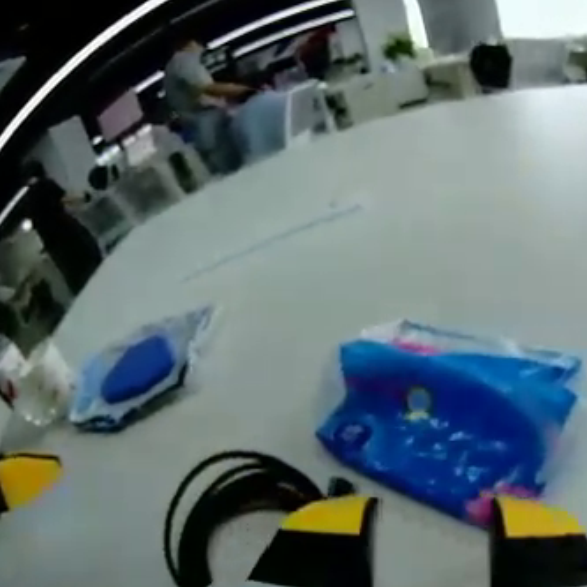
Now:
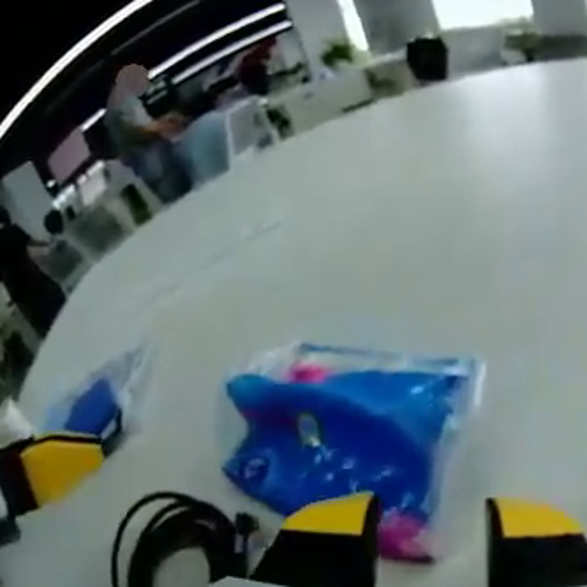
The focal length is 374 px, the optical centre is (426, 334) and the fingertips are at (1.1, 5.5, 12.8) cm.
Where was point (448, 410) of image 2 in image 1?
[574, 395]
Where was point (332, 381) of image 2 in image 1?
[449, 358]
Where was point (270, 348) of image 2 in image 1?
[373, 322]
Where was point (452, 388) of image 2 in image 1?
[560, 378]
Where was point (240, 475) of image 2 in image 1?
[335, 440]
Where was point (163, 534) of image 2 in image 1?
[228, 496]
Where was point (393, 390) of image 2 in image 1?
[509, 373]
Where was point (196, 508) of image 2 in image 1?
[277, 470]
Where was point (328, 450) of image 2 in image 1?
[439, 423]
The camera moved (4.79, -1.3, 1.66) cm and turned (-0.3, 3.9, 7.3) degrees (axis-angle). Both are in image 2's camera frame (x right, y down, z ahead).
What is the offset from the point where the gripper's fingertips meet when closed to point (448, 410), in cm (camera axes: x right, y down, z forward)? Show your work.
In image 1: (574, 395)
Lens distortion: too large to triangulate
Depth by eye ≈ 15.9 cm
Right of the camera = (x - centre x) · depth / focal length = (448 - 426) · 15.9 / 374 = 0.9 cm
Down from the camera = (y - centre y) · depth / focal length = (410 - 334) · 15.9 / 374 = 3.2 cm
From the fingertips = (right, down, depth) - fingertips = (0.9, 3.2, 15.9) - (1.1, 5.5, 12.8) = (-0.2, -2.3, 3.1) cm
Between the fingers? no
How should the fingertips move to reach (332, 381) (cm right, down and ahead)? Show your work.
In image 1: (449, 358)
Lens distortion: small
Without the rotation = (449, 358) rotated by (0.3, -3.9, -7.3) degrees = (426, 354)
Disparity in x = 426 - 332 = 94 px
Pixels from centre = 426 - 426 = 0 px
Depth = (focal length · move right - pixels from centre · move ahead) / disparity = (374 · 4.79 - 0 · 1.66) / 94 = (1791.46 - 0) / 94 = 1791.46 / 94 = 19.1 cm
Right of the camera ≈ -4.9 cm
Down from the camera ≈ 2.5 cm
From the fingertips = (right, down, depth) - fingertips = (-4.9, 2.5, 19.1) - (1.1, 5.5, 12.8) = (-6.0, -3.0, 6.3) cm
Between the fingers? no
